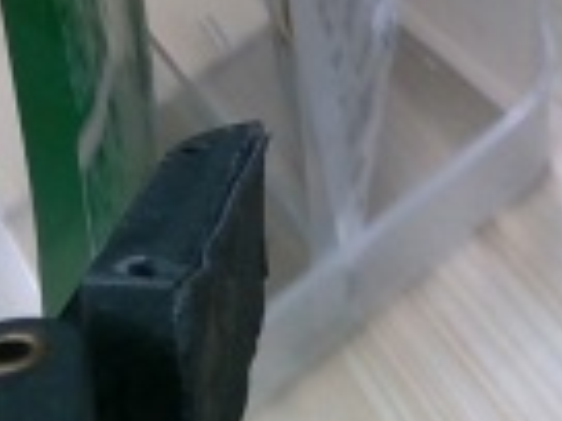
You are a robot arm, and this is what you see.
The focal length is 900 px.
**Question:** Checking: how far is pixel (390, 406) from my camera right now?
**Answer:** The camera is 9.9 inches from pixel (390, 406).

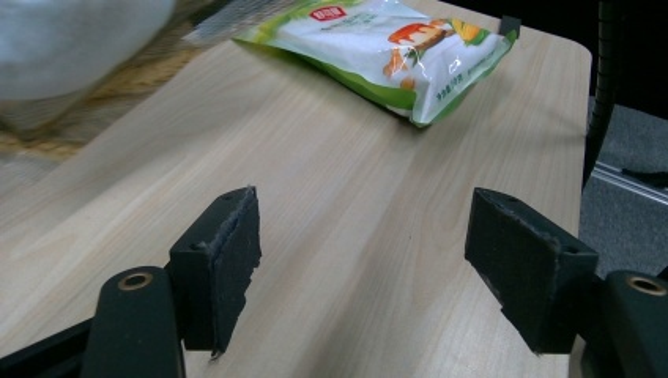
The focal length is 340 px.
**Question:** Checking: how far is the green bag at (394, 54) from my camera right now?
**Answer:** The camera is 9.2 inches from the green bag at (394, 54).

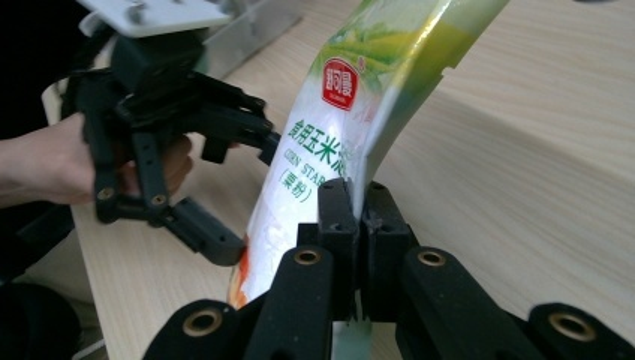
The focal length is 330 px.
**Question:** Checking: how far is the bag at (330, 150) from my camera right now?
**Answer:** The camera is 4.7 inches from the bag at (330, 150).

